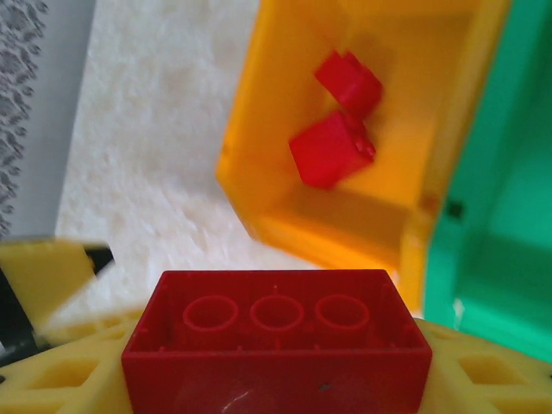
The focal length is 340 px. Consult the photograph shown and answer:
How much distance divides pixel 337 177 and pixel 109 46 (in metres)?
0.39

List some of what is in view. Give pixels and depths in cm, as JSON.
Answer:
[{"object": "green container", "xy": [500, 216], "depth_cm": 17.6}, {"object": "red lego", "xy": [276, 337], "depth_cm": 7.3}]

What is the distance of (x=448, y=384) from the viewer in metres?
0.07

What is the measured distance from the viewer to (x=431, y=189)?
5.04 inches

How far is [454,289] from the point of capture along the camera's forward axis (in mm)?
138

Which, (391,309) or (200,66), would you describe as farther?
(200,66)

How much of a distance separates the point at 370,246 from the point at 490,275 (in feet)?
0.21

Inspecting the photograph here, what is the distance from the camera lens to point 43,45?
482 millimetres

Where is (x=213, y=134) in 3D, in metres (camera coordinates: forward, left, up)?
(0.314, 0.058, 0.070)

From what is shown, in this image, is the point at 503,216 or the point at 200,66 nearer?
the point at 503,216

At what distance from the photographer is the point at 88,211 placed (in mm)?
445

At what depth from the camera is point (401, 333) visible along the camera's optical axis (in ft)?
0.25

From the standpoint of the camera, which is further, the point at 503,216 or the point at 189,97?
the point at 189,97

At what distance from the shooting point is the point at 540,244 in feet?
0.55

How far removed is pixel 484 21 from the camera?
0.12 m

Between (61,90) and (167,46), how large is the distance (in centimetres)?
25.6

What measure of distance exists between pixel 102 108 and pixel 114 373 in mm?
454

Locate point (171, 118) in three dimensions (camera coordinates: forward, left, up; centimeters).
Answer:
(35.3, 10.9, 9.6)
